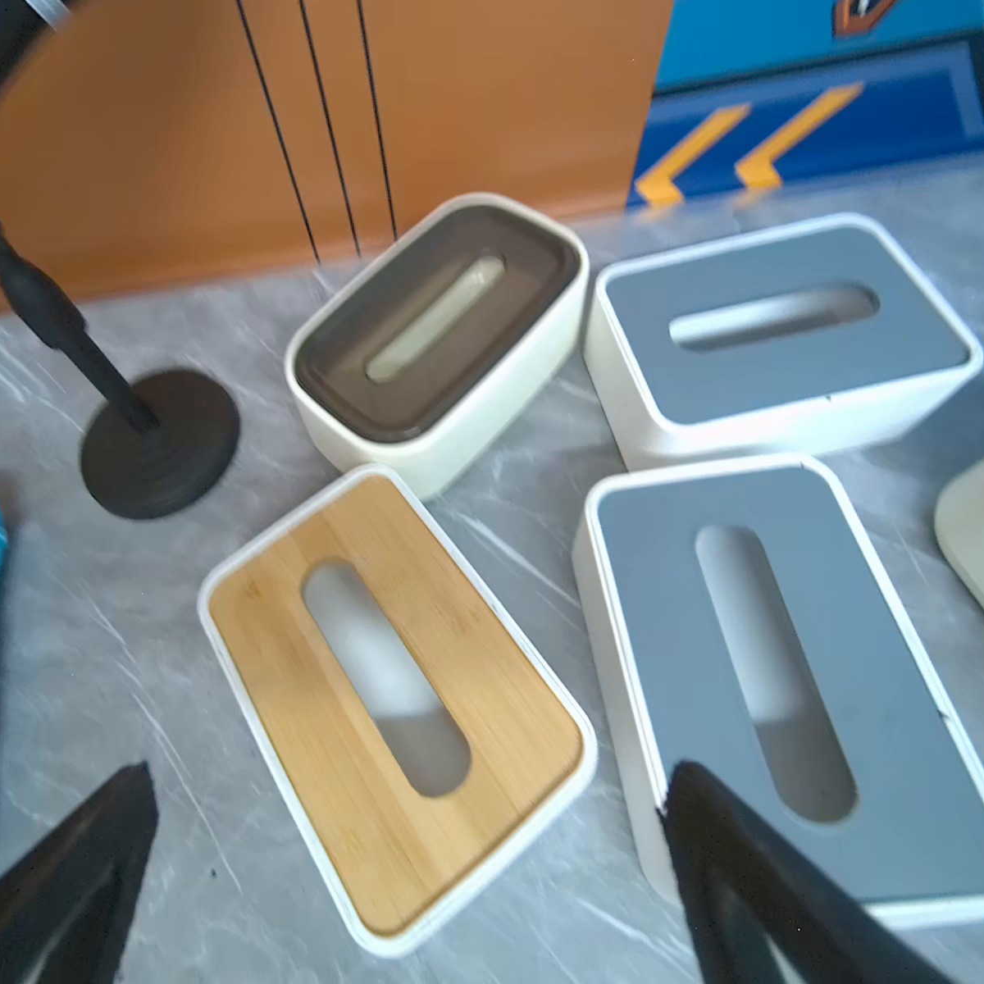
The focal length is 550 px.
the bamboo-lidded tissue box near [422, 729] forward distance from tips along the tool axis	4.6 in.
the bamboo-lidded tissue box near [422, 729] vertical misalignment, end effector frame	Down by 4.8 in.
